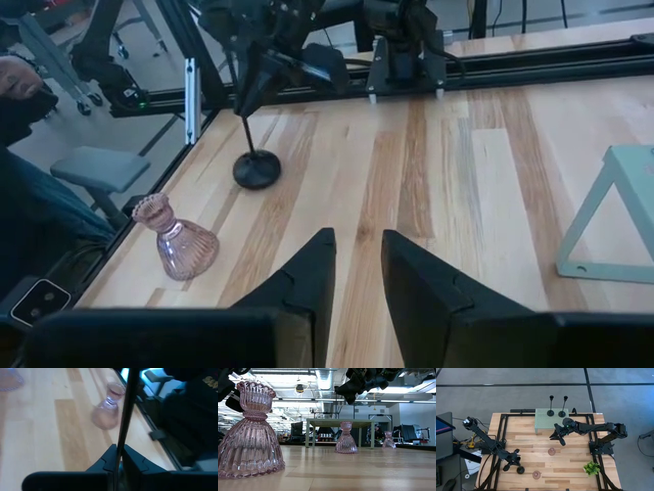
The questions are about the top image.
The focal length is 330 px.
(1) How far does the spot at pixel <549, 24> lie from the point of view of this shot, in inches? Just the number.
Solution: 80.1
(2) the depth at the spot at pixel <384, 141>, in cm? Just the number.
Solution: 46.4
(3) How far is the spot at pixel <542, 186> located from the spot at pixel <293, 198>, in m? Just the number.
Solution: 0.282
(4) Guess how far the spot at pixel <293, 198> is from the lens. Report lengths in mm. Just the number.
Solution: 426
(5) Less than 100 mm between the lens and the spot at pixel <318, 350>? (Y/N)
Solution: Y
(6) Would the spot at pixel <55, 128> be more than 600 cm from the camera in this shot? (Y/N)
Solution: N
